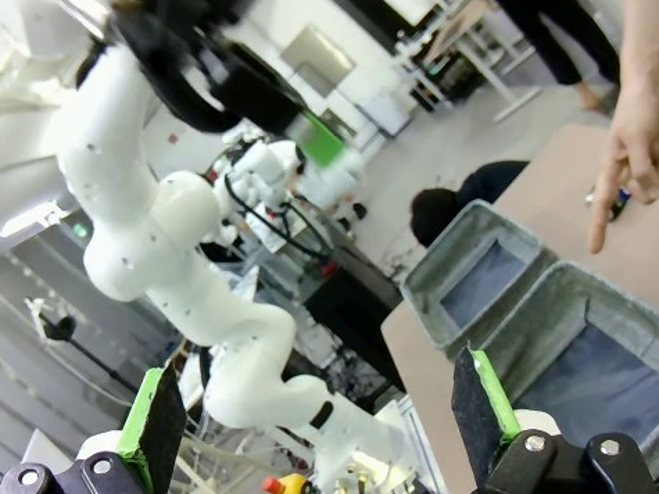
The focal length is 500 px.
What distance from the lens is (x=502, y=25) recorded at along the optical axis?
4.038 metres

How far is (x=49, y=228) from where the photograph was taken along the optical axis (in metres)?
4.516

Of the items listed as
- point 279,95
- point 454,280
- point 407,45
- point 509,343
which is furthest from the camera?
point 407,45

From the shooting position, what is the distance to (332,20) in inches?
212.08

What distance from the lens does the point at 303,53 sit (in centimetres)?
554.1

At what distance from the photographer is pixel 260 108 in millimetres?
306

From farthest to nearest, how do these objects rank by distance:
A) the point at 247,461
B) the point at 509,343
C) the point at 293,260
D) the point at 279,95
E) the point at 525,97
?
the point at 525,97 > the point at 247,461 > the point at 293,260 > the point at 509,343 > the point at 279,95

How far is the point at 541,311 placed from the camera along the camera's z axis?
62.0 centimetres

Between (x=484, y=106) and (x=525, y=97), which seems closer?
(x=525, y=97)

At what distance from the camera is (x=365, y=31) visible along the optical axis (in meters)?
5.378

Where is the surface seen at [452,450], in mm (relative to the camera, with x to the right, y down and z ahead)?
(174, 278, 650)

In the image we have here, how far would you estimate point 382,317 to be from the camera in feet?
6.917

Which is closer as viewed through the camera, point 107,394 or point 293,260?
point 293,260

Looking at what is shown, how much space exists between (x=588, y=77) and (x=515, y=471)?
9.569ft

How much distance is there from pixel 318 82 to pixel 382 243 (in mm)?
2531

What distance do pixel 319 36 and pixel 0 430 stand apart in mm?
4991

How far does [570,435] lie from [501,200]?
0.622 metres

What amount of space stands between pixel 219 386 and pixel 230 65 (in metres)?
0.673

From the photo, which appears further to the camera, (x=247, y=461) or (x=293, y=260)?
(x=247, y=461)

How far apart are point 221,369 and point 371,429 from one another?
0.320 metres

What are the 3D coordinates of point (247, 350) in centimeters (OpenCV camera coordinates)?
(-14.0, 18.0, 86.2)

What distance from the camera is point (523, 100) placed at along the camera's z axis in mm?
3563

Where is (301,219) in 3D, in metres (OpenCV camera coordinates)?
(-0.119, -0.117, 2.195)
